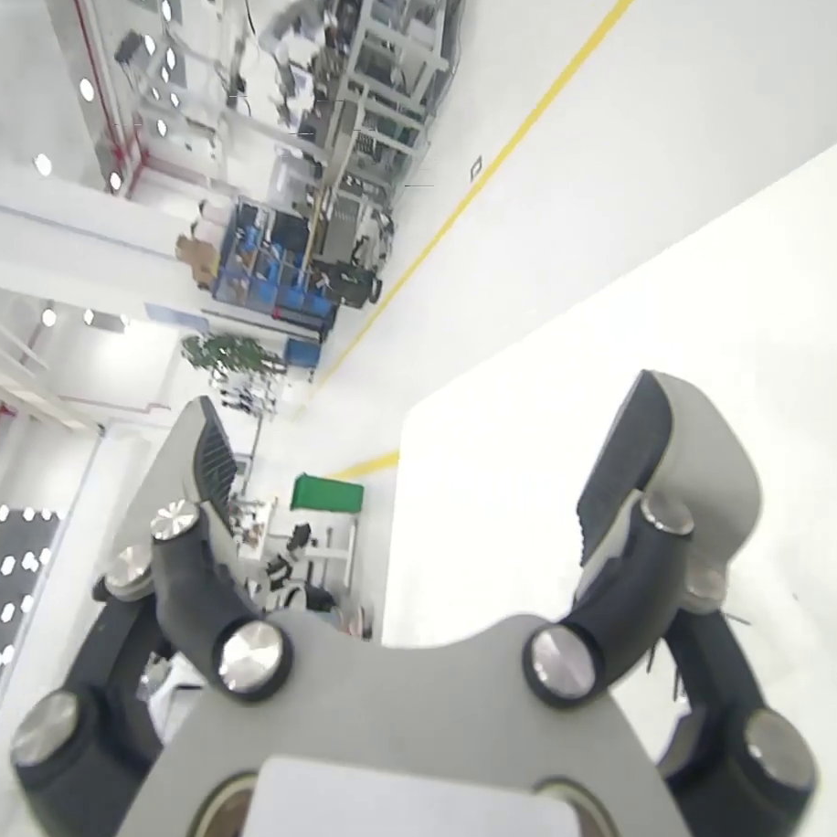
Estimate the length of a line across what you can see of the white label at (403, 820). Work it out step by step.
Physical size ≈ 3.5 cm
Edges: (246, 820), (580, 820)
Apparent size = 580 − 246 = 334 px
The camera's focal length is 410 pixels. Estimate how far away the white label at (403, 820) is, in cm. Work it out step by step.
Distance from the camera = focal length × physical size ÷ apparent size = 410 × 3.5 ÷ 334 = 4.3 cm
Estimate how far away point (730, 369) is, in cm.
28.0
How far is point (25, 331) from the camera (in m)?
5.49
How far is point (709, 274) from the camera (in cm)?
30.9
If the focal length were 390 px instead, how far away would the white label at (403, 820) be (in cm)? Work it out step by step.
Distance from the camera = focal length × physical size ÷ apparent size = 390 × 3.5 ÷ 334 = 4.1 cm
